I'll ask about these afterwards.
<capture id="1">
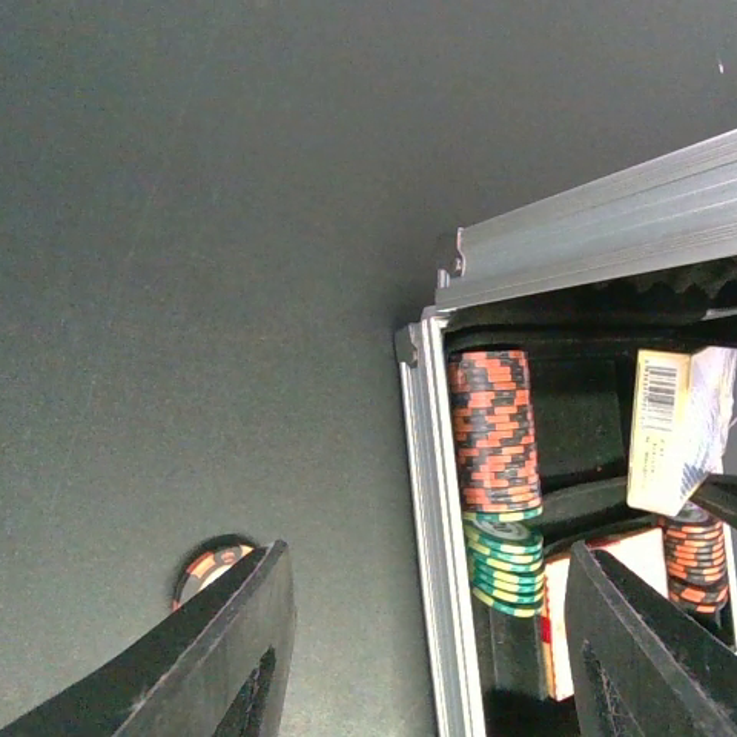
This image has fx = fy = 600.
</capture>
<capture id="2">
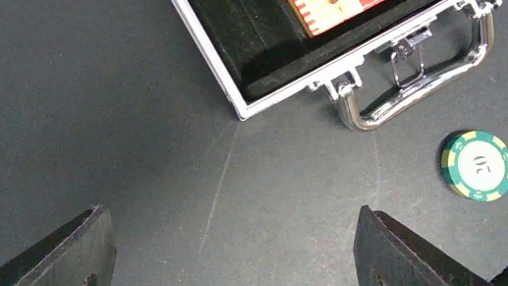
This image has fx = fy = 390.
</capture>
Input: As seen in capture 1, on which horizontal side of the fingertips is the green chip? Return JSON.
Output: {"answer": "right"}
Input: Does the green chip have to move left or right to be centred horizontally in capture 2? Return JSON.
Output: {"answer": "left"}
